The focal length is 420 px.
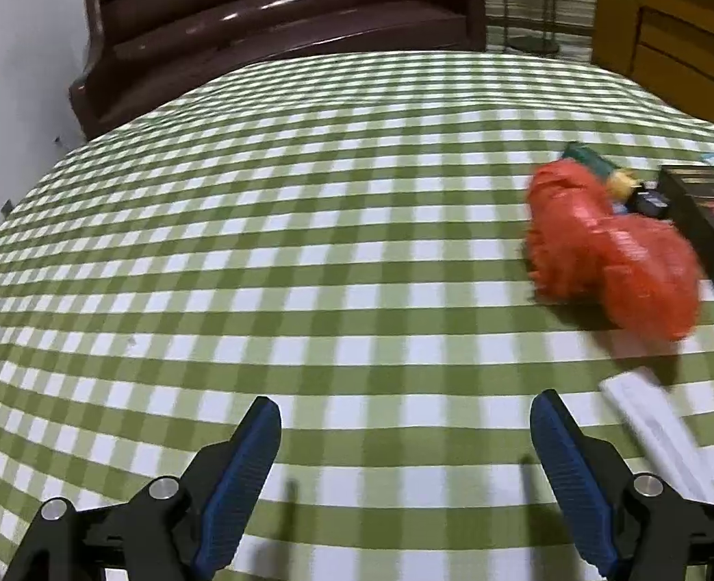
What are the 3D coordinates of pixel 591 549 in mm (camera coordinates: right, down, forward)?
(44, 51, 61)

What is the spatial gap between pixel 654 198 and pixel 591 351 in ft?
0.316

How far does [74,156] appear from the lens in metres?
0.426

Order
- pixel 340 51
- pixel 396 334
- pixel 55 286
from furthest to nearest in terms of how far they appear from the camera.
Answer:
1. pixel 340 51
2. pixel 55 286
3. pixel 396 334

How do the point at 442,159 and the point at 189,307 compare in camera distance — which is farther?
the point at 442,159

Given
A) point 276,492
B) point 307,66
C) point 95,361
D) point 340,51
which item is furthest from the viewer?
point 340,51

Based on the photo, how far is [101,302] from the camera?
22.6 cm

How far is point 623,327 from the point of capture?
139mm

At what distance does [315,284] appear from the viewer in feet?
0.664

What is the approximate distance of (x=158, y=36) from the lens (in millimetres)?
1624

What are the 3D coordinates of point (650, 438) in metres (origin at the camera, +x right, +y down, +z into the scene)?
(0.102, 0.052, 0.115)

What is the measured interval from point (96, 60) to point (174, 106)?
1592 millimetres

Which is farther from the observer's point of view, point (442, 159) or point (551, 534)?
point (442, 159)

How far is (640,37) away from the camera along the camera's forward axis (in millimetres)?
1295

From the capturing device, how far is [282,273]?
21.2 centimetres

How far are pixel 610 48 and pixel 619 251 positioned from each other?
2098mm

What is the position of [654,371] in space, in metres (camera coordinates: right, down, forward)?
(0.118, 0.033, 0.136)

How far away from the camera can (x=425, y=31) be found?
156.3cm

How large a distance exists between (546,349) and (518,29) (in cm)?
229.3

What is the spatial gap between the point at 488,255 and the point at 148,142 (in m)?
0.368

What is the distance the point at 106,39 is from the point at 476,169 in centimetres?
224.9

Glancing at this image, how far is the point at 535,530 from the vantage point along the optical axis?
11.0 centimetres

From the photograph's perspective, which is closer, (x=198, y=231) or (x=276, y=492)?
(x=276, y=492)
